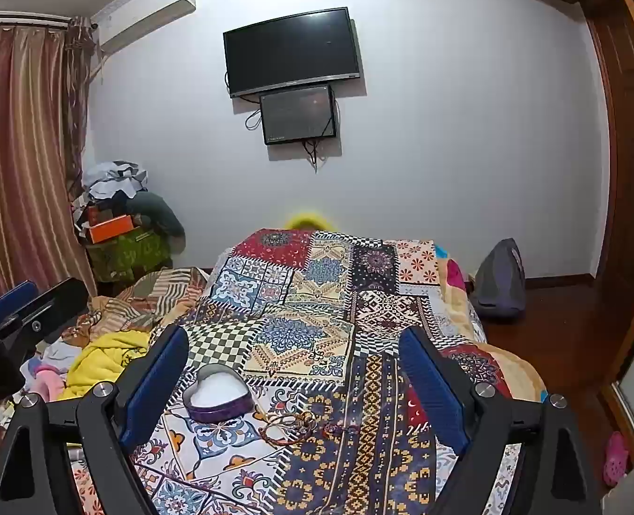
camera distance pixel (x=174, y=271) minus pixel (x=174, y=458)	0.97m
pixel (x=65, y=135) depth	1.40m
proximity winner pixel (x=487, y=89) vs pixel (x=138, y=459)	pixel (x=138, y=459)
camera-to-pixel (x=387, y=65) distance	1.27m
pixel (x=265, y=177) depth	1.64m
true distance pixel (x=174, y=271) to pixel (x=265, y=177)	0.76m
